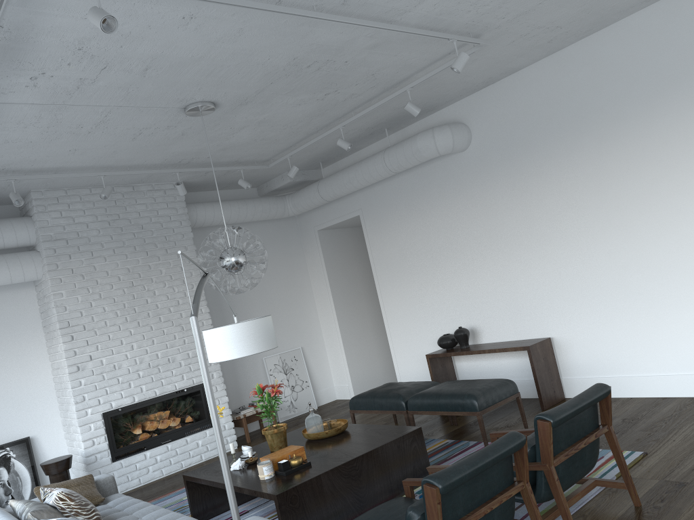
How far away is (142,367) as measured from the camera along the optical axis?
6482 mm

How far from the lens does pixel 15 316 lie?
6346 mm

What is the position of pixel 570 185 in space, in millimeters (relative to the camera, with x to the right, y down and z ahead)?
(2087, -691, 5600)

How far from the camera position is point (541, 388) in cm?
568

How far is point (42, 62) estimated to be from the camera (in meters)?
3.56

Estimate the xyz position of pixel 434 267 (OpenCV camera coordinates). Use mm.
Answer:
(1022, 83, 6999)

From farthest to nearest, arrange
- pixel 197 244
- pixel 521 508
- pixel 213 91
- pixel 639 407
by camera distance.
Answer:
1. pixel 197 244
2. pixel 639 407
3. pixel 213 91
4. pixel 521 508

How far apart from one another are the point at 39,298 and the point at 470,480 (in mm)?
5434

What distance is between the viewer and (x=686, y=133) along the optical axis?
4.81 meters

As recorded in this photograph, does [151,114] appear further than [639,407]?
No

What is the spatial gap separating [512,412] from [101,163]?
4.65 m

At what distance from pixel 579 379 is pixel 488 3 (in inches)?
141

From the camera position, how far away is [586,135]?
542 cm

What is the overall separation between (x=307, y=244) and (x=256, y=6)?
5602mm

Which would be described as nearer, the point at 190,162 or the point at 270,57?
the point at 270,57

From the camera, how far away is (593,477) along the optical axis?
12.5 ft

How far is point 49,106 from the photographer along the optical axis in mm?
4202

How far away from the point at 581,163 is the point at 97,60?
13.5 feet

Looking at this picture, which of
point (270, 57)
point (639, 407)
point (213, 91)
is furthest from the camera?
point (639, 407)

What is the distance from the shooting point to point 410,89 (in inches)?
210

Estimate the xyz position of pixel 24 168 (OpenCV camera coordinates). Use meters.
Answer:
(-2.91, -0.82, 5.42)

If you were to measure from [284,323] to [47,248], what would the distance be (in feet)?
11.0

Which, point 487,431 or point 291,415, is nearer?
point 487,431
